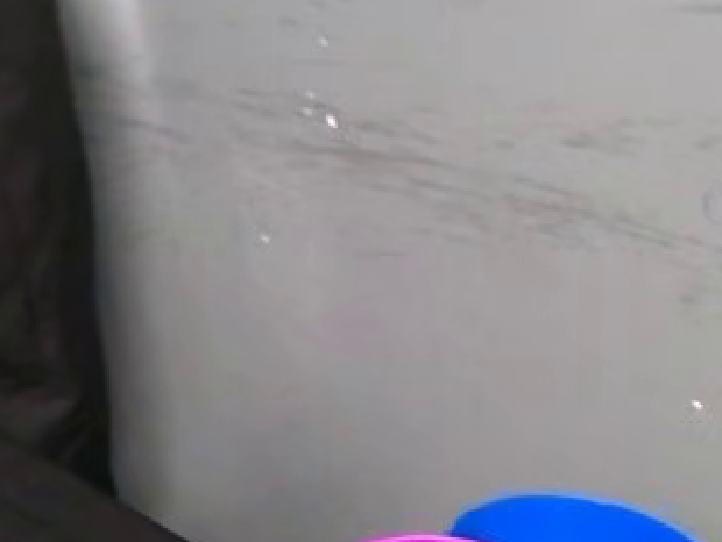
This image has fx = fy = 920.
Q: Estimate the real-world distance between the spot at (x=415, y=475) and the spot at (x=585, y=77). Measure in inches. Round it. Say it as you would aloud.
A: Fourteen inches.
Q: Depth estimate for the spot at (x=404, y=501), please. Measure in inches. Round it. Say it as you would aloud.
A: Thirty-one inches.
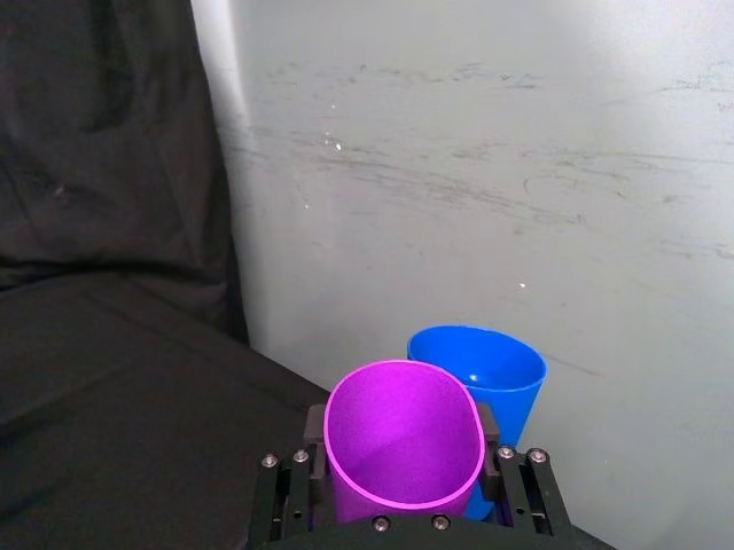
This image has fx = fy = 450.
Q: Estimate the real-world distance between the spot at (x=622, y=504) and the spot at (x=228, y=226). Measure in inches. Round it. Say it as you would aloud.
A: Twenty-eight inches.
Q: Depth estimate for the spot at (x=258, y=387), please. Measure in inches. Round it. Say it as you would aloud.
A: Eighteen inches.
